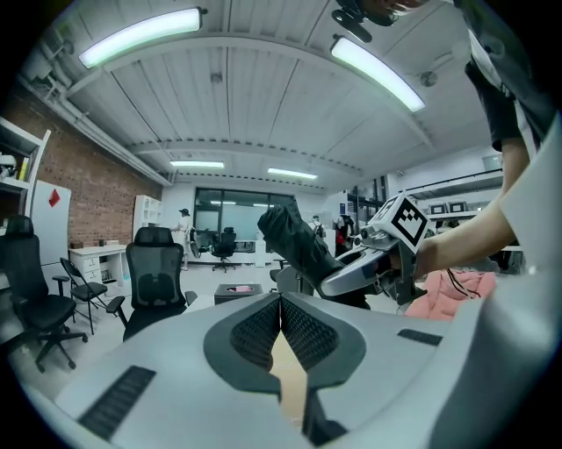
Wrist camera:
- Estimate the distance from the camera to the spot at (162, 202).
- Approximately 3.56 m.
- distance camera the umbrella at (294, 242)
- Its depth is about 0.17 m.
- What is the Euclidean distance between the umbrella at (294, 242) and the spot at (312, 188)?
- They're about 5.33 m apart.
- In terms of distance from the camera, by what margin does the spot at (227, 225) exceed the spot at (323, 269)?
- The spot at (227, 225) is 4.17 m farther back.
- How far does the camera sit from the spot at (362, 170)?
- Maybe 3.38 m.
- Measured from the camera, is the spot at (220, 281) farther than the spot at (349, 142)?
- yes
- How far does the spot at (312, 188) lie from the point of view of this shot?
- 5.11 m or so.
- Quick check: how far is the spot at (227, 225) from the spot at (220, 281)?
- My estimate is 2.07 m.
